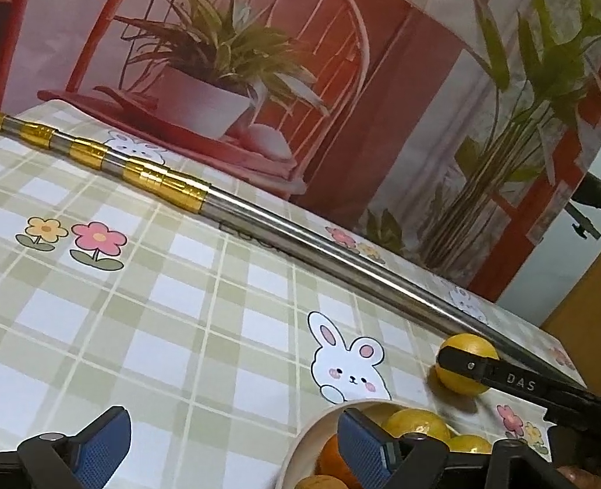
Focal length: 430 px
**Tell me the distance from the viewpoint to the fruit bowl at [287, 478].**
18.3 centimetres

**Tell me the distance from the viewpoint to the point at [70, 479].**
6.6 centimetres

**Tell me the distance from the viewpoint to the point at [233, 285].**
32.7 centimetres

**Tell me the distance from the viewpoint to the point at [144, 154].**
45.1 centimetres

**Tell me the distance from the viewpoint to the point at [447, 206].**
78.4 centimetres

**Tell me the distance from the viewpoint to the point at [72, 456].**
8.3 centimetres

